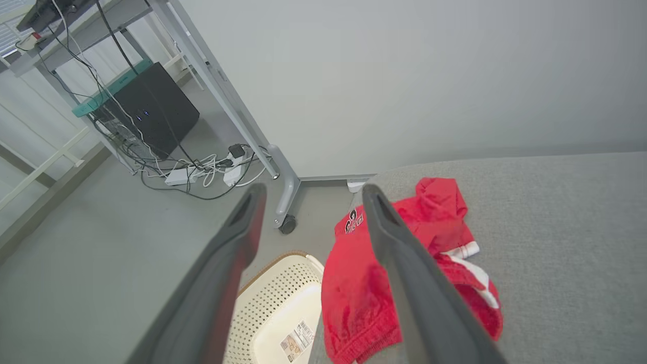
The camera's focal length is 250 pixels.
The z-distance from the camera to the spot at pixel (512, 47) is 446 millimetres.
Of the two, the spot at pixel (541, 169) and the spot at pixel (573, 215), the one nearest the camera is the spot at pixel (573, 215).
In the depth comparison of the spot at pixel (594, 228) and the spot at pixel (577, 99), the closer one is the spot at pixel (594, 228).
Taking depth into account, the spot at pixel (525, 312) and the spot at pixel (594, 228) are 119 millimetres apart.
